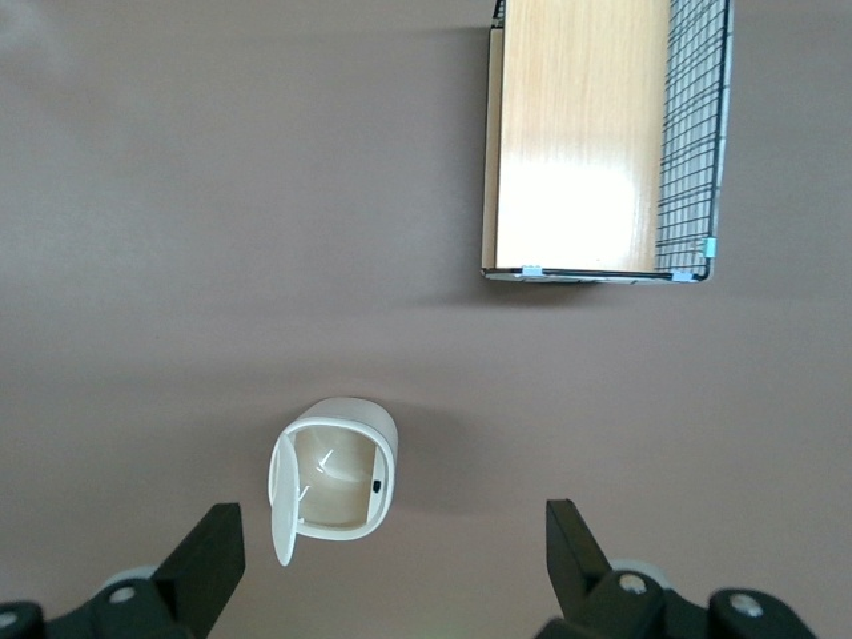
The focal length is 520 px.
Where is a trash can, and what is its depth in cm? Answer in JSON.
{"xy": [334, 481], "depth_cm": 67.0}
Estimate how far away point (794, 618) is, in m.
0.085
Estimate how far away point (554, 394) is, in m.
0.672
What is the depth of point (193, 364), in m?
0.672
